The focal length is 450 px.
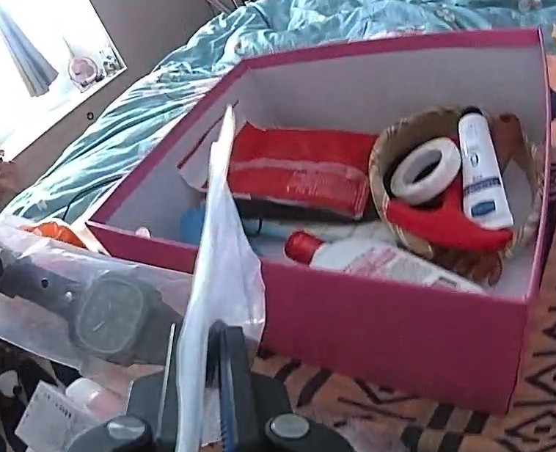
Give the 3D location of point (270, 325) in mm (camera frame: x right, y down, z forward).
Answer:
(-4, 60, 269)

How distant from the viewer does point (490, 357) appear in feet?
0.589

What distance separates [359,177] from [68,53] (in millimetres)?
2587

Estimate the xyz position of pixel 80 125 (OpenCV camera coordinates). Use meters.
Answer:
(-1.071, -0.562, 2.272)

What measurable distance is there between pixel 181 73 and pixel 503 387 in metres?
1.286

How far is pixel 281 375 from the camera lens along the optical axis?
28.6 centimetres

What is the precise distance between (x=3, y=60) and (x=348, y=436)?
104.40 inches

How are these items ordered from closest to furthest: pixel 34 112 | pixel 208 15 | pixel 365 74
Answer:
pixel 365 74, pixel 34 112, pixel 208 15

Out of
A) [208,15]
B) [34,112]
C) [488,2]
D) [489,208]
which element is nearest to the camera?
[489,208]

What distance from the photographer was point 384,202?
1.016 feet

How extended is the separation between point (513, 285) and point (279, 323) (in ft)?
0.490

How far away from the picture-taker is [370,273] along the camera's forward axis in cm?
27.2

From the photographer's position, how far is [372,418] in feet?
0.795

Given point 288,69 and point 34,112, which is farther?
point 34,112

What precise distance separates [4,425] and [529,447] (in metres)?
0.398

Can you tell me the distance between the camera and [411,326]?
193mm

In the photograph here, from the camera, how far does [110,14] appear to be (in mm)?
2270

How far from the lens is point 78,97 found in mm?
2316

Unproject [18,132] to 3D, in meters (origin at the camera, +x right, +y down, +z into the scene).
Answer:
(-1.435, -0.536, 2.199)

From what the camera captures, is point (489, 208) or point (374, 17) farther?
point (374, 17)

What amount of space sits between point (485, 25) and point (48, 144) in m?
2.110

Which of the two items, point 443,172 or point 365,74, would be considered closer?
point 443,172

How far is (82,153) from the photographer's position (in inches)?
43.50
